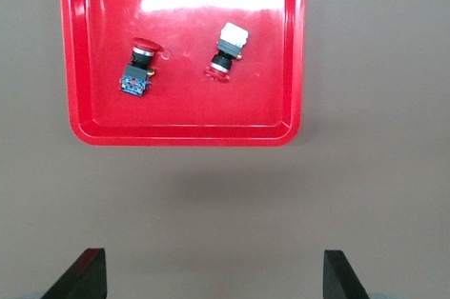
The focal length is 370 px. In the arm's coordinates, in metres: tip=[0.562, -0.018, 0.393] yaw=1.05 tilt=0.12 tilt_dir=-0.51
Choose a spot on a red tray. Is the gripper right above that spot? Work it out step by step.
Red tray: at (173, 0)
Where the gripper would land: (232, 105)
Offset right in the image ≈ -0.080 m
Offset up in the image ≈ 0.153 m
Image right, in the arm's axes = (cos(yaw), sin(yaw)) = (cos(1.05), sin(1.05)) = (0.498, 0.867)
Image up, in the arm's axes = (-sin(yaw), cos(yaw)) = (-0.867, 0.498)
Move = offset right * image right + offset up * image up = -0.080 * (0.498, 0.867) + 0.153 * (-0.867, 0.498) = (-0.172, 0.007) m
New position = tip + move = (0.562, -0.018) + (-0.172, 0.007) = (0.390, -0.011) m
Distance to move = sqrt((-0.172)^2 + 0.007^2) = 0.172 m
Lined up (within 0.02 m)? 0.172 >= 0.02, so no
